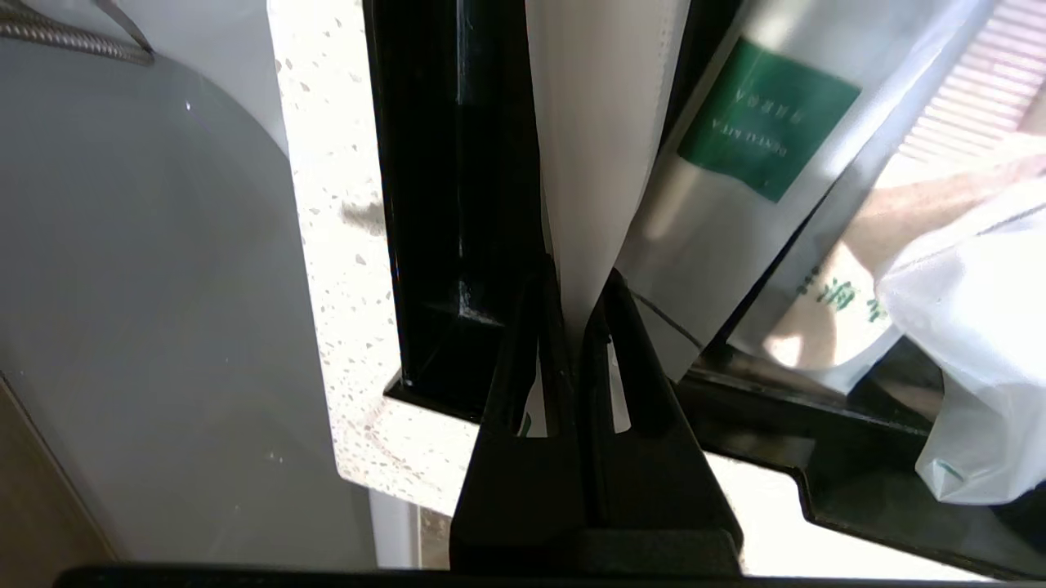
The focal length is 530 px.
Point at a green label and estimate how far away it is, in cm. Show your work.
Pixel: (761, 122)
Edge pixels: (710, 89), (817, 149)
Span in the image = √((817 − 710)² + (149 − 89)²) = 123 px
Physical span ≈ 2.7 cm
Distance = focal length × physical span / span in the image = 530 × 2.7 / 123 = 11.6 cm
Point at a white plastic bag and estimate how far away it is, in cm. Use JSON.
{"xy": [981, 342], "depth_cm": 11.7}
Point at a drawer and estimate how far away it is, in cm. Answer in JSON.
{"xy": [440, 205], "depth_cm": 15.8}
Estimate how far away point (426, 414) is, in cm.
24.6
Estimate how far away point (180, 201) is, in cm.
94.3
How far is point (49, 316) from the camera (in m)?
1.090
